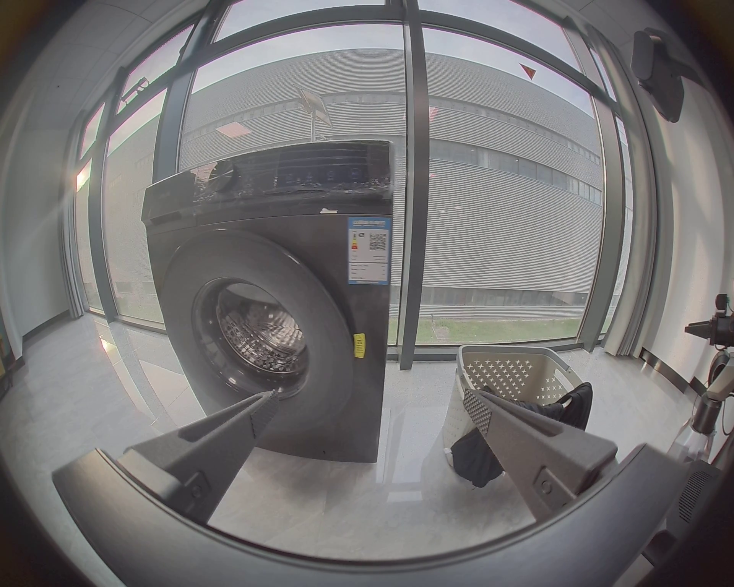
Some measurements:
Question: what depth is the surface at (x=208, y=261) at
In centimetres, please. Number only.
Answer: 30.5

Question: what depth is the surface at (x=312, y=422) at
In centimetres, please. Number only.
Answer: 39.1

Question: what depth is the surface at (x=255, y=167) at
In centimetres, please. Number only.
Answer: 27.0

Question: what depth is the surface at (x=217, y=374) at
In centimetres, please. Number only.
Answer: 41.5

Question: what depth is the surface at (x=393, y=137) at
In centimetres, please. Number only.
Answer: 78.4

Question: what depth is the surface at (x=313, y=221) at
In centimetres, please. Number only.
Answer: 29.6

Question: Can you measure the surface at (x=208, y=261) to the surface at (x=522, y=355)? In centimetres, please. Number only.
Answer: 89.6

